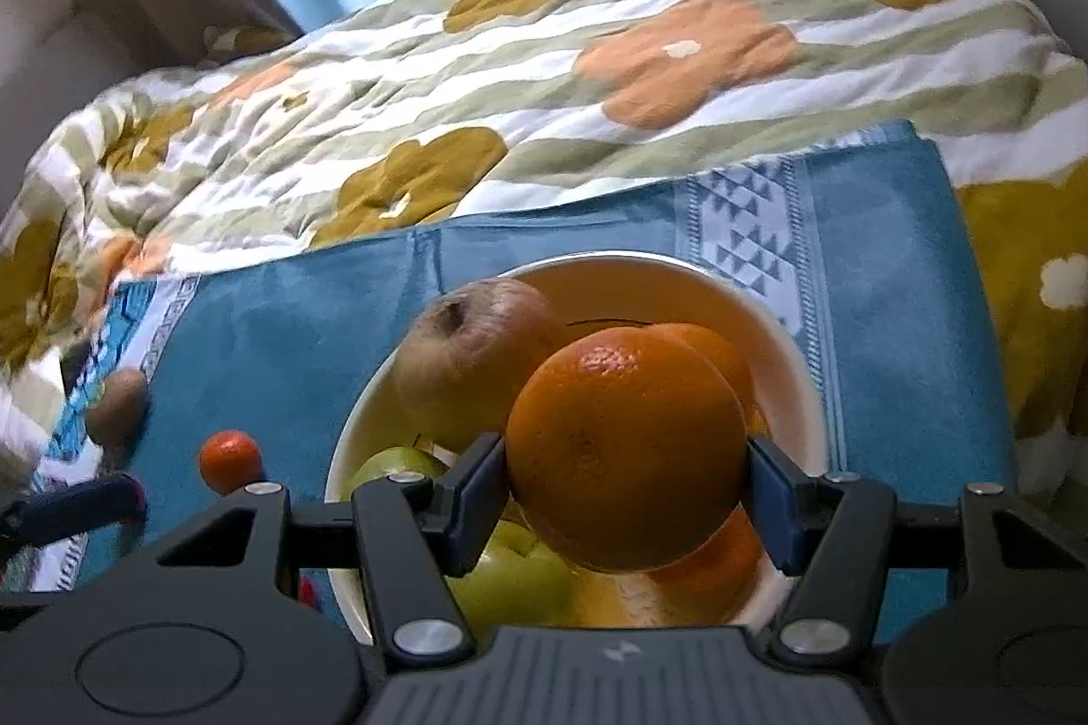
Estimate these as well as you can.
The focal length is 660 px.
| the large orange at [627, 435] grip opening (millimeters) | 48 |
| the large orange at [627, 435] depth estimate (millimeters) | 120 |
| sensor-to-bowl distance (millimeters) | 297 |
